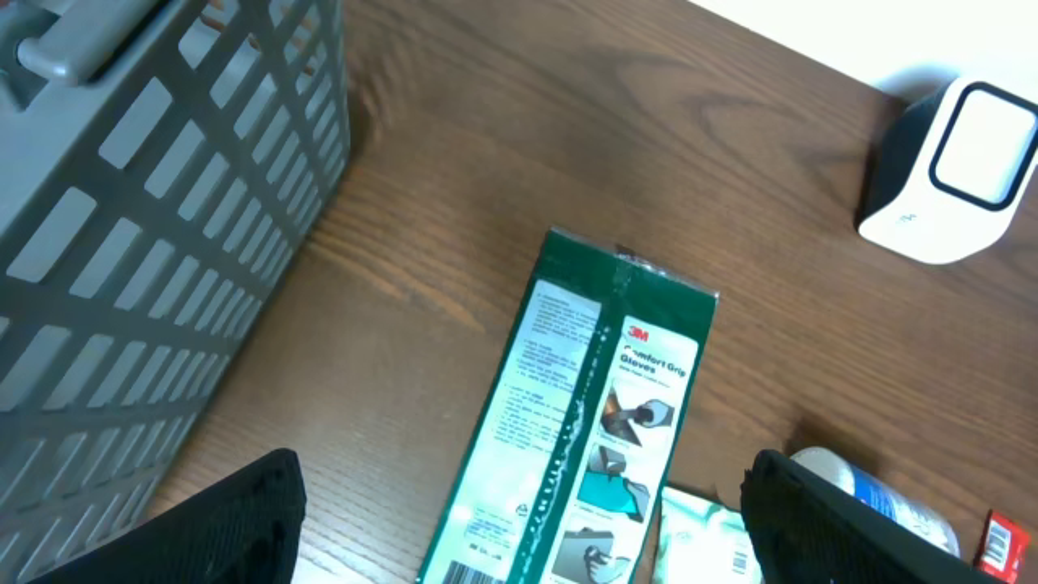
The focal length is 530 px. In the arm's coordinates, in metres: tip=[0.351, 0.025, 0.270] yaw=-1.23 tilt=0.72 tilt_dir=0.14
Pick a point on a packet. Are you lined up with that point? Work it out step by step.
Packet: pixel (545, 518)
Spot straight below the gripper: (450, 437)
Gap right in the picture ≈ 0.063 m
Gap up in the picture ≈ -0.050 m
Picture right, in the arm's axes = (cos(yaw), sin(yaw)) = (cos(-1.23), sin(-1.23)) = (0.334, -0.942)
Picture up, in the arm's axes = (-sin(yaw), cos(yaw)) = (0.942, 0.334)
Move = gap right * picture right + gap up * picture up = 0.063 * (0.334, -0.942) + (-0.050) * (0.942, 0.334) = (-0.026, -0.076) m
Target = tip + move = (0.351, 0.025) + (-0.026, -0.076) = (0.325, -0.051) m
Length of the move = sqrt((-0.026)^2 + (-0.076)^2) = 0.080 m
Lined up (within 0.02 m)? 0.080 >= 0.02, so no
